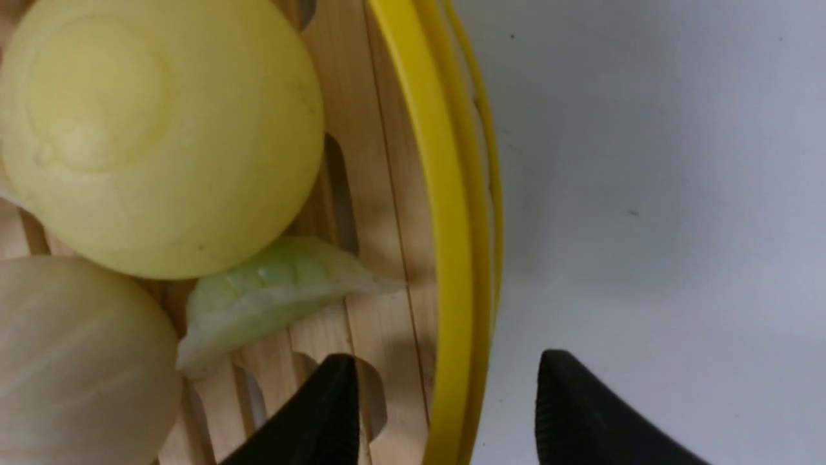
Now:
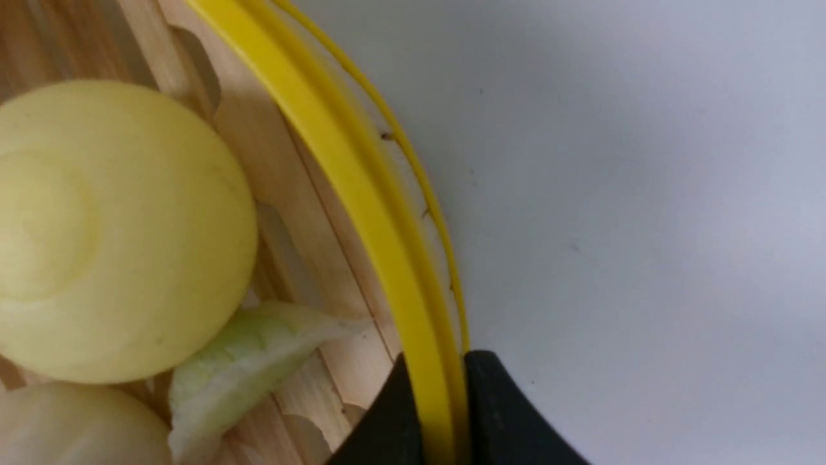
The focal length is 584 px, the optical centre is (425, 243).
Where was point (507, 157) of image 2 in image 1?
[537, 113]
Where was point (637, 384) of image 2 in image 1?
[702, 369]
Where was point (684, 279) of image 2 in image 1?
[752, 243]
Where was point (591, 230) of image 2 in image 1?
[639, 192]
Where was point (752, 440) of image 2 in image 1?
out of view
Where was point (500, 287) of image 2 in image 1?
[536, 264]
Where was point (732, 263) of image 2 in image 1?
[808, 220]
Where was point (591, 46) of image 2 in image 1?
out of view
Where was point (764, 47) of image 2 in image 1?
out of view
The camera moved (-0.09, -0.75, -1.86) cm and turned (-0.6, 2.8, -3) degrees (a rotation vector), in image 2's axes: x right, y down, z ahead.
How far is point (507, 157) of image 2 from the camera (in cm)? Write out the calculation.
In image 1: (537, 113)
Lens distortion: small
Corrected for the turn = (537, 113) rotated by (0.6, -2.8, 3) degrees = (515, 113)
Shift in y = 113 - 157 = -44 px
Pixels from centre = 113 - 243 = -130 px
Depth = (focal length * move down - pixels from centre * move ahead) / shift = (584 * (-0.75) - (-130) * (-1.86)) / (-44) = (-438 - 241.8) / (-44) = -679.8 / (-44) = 15.4 cm
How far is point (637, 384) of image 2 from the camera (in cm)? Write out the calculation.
In image 1: (702, 369)
Lens distortion: small
Corrected for the turn = (702, 369) rotated by (0.6, -2.8, 3) degrees = (661, 373)
Shift in x = 661 - 637 = 24 px
Pixels from centre = 661 - 425 = 236 px
Depth = (focal length * move right - pixels from centre * move ahead) / shift = (584 * (-0.09) - 236 * (-1.86)) / 24 = (-52.56 - (-438.96)) / 24 = 386.4 / 24 = 16.1 cm
